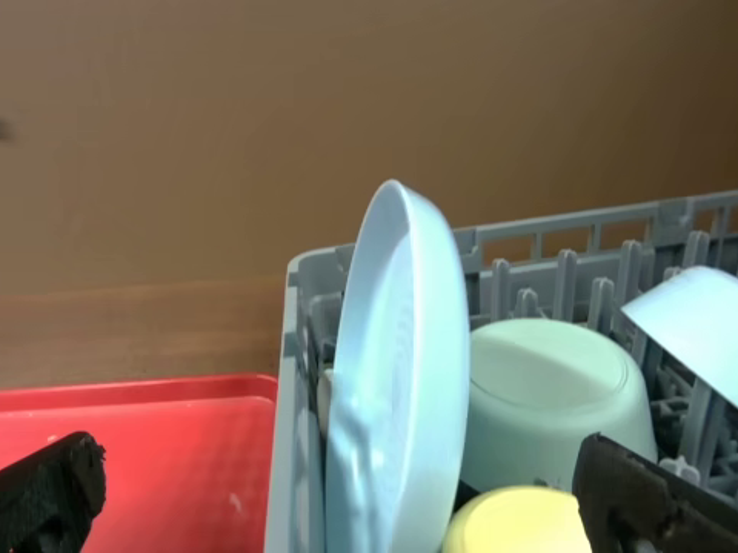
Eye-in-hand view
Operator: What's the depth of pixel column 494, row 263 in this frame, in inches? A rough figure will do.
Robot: I'd estimate 17in.
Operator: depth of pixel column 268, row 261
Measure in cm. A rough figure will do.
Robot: 64cm.
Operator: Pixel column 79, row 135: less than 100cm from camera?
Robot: Yep
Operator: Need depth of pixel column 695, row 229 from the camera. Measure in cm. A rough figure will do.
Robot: The camera is 46cm from pixel column 695, row 229.
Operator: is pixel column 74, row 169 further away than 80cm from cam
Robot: Nope
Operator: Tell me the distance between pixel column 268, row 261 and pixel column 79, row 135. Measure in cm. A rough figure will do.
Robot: About 27cm apart.
